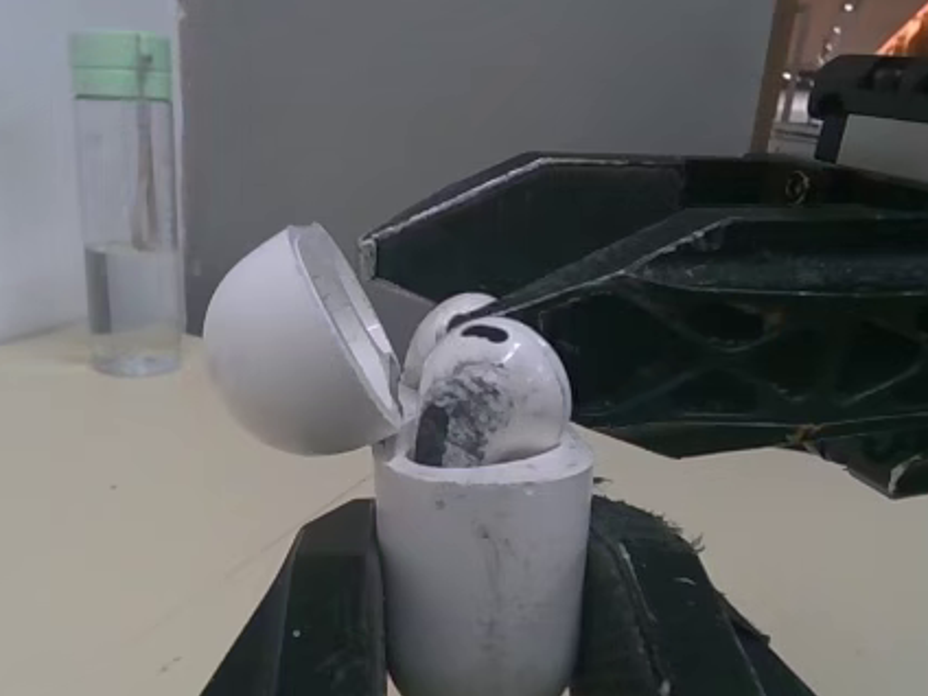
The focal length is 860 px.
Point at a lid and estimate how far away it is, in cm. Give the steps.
Location: (121, 66)
Opposite edges: (73, 65), (169, 65)
Size in pixels = 169 - 73 = 96 px
Actual size: about 6.7 cm
Depth = focal length * actual size / size in pixels = 860 * 6.7 / 96 = 60.0 cm
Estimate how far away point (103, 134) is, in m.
0.620
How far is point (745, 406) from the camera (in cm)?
9.1
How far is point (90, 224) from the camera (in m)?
0.644
